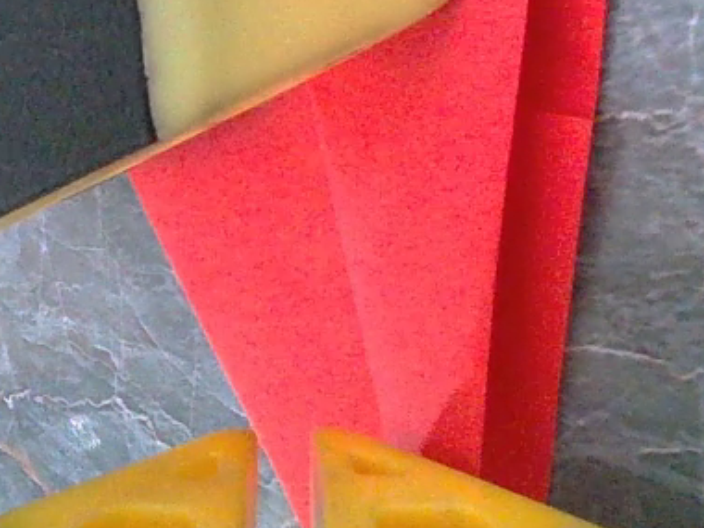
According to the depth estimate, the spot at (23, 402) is seven inches from the camera.
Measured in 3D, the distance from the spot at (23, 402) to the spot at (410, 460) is five inches.
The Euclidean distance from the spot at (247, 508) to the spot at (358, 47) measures two inches.
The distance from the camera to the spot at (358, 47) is three inches.
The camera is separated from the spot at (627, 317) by three inches.
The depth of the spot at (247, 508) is three inches.
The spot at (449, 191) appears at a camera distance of four inches.
